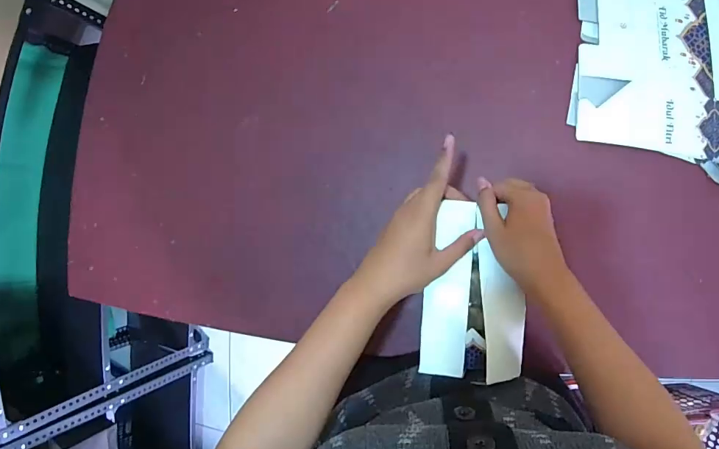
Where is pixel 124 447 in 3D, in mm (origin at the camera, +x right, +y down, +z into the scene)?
(-1040, 908, 1556)

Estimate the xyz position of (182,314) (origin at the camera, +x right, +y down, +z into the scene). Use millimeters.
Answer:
(-290, 140, 684)

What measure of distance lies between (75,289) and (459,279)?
0.714 meters

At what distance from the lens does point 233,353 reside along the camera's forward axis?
1481 mm

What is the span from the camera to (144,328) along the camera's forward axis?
1.425 metres

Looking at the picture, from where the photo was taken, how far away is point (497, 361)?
1.383ft

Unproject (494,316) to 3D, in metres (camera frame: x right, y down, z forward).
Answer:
(0.134, 0.093, 0.432)

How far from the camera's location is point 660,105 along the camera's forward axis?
510mm

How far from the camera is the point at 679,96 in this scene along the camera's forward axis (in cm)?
50.1

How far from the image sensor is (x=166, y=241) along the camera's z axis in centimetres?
68.5

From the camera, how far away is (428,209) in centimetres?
42.8

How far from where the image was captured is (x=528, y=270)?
40.3cm

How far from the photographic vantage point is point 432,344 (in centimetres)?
45.4

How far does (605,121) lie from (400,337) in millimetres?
408
